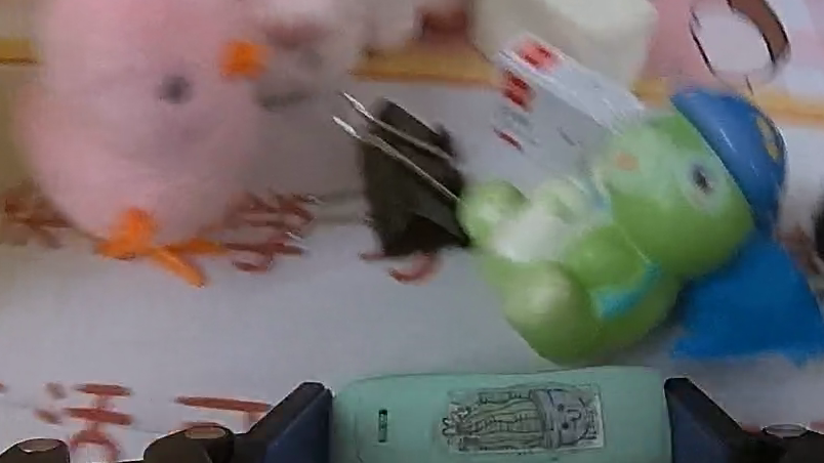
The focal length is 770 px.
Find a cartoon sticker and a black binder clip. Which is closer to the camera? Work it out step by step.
Cartoon sticker: at (496, 434), depth ≈ 13.2 cm
Black binder clip: at (408, 175), depth ≈ 20.2 cm
Comparison: 13.2 < 20.2
Closer: cartoon sticker
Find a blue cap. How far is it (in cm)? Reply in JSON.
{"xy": [746, 149], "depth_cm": 16.3}
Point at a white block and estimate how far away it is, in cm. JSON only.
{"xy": [564, 0], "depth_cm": 22.2}
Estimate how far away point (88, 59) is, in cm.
13.7
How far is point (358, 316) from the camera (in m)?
0.19
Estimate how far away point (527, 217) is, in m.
0.17
